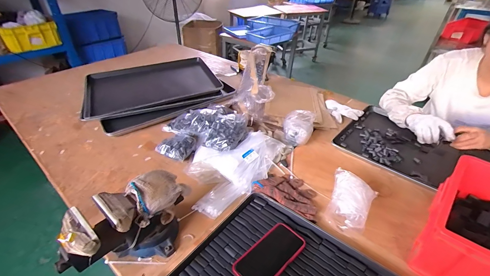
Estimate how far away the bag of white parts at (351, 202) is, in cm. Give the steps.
Opposite edges: (358, 176), (337, 230)
Actual span ≈ 15.3 cm
Span in the image = √((358 - 337)² + (230 - 176)²) = 58 px
Focal length ≈ 240 px
Depth = focal length · actual span / span in the image = 240 · 15.3 / 58 = 63.3 cm
